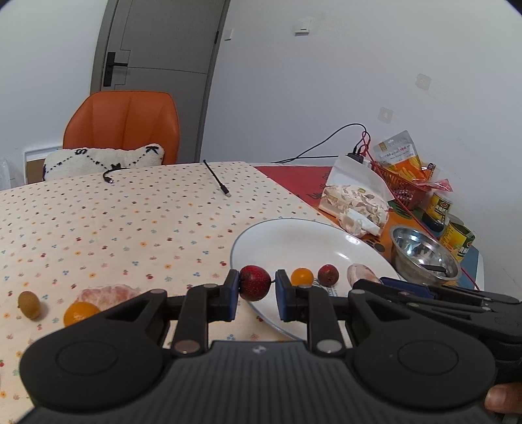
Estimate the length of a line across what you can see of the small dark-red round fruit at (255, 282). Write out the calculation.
Actual size ≈ 2.2 cm
Edge pixels: (255, 265), (255, 301)
Size in pixels = 301 - 265 = 36 px
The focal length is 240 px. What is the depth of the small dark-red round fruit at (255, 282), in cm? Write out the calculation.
Depth = focal length * actual size / size in pixels = 240 * 2.2 / 36 = 14.7 cm
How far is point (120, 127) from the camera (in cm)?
79.1
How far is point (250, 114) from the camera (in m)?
1.344
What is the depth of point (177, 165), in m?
0.550
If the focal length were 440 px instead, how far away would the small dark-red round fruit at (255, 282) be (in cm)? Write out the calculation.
Depth = focal length * actual size / size in pixels = 440 * 2.2 / 36 = 26.9 cm
